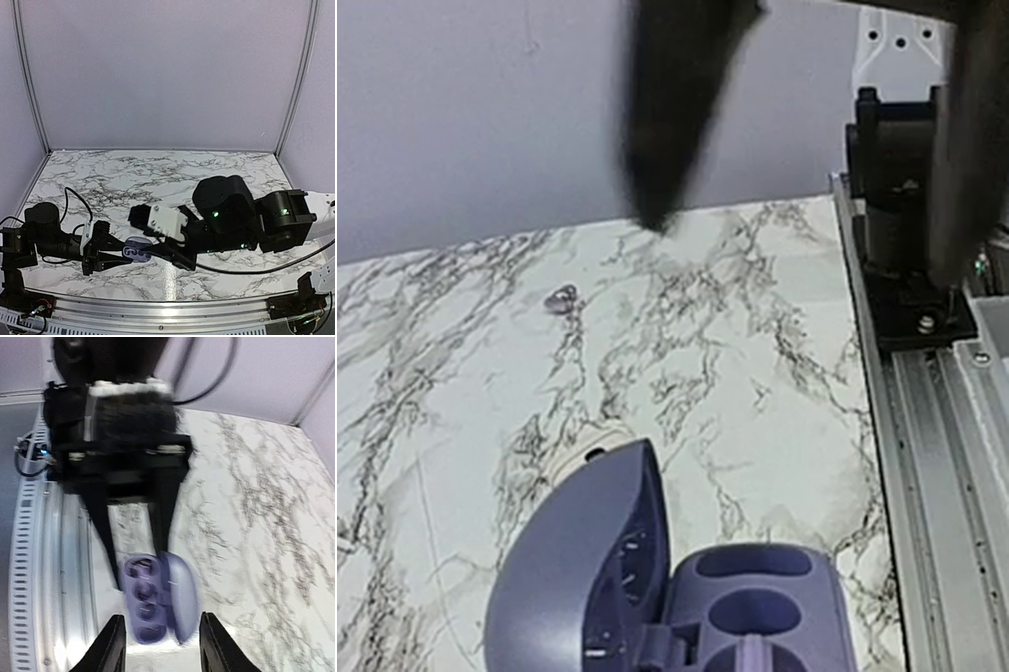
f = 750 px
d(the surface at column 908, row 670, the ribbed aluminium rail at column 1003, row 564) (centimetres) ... 7.4
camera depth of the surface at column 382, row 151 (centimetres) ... 77.3
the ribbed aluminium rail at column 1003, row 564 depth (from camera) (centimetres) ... 31.6
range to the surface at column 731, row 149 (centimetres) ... 73.2
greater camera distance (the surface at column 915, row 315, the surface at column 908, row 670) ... surface at column 915, row 315
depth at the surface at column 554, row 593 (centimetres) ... 7.4
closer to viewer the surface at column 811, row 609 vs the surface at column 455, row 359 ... surface at column 811, row 609
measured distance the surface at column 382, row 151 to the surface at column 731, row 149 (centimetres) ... 38.3
